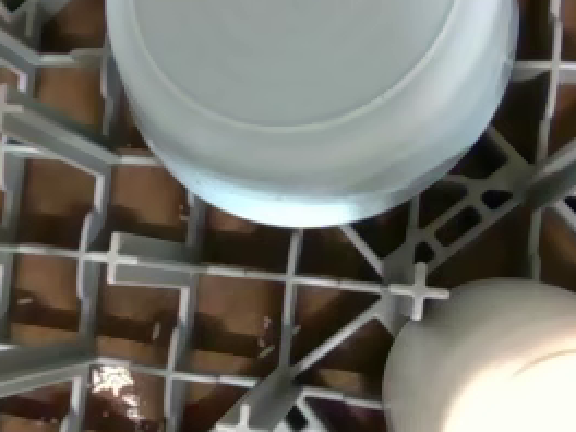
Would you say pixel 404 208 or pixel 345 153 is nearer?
pixel 345 153

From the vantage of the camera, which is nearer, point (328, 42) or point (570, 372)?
point (570, 372)

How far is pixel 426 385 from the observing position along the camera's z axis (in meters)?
0.171

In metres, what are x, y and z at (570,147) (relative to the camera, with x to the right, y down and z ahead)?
(0.064, -0.016, 0.177)

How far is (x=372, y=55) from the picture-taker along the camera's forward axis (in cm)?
17.1

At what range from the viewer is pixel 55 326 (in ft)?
0.882

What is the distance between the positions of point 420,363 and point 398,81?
7.0 cm

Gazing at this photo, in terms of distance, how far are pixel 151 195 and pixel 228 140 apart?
3.90 inches

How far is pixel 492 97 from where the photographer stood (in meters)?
0.192

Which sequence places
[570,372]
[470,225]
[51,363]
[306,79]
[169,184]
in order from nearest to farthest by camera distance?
1. [570,372]
2. [306,79]
3. [51,363]
4. [470,225]
5. [169,184]

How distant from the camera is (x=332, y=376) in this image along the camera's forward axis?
0.248 meters

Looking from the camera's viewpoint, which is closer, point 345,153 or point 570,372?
point 570,372

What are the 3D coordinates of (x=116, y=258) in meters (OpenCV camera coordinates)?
(-0.044, 0.011, 0.177)

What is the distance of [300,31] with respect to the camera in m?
0.174

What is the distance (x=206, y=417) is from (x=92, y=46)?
0.493 feet

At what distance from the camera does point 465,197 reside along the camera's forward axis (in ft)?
0.791

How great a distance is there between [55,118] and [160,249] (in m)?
0.052

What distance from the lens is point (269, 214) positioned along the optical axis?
0.672 feet

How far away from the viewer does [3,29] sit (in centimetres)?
24.0

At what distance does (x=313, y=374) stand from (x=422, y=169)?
0.309 ft

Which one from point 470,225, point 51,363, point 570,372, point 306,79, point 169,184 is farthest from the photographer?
point 169,184

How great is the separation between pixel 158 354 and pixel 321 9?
14.5 centimetres

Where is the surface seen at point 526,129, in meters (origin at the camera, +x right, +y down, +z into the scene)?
(0.076, -0.028, 0.246)
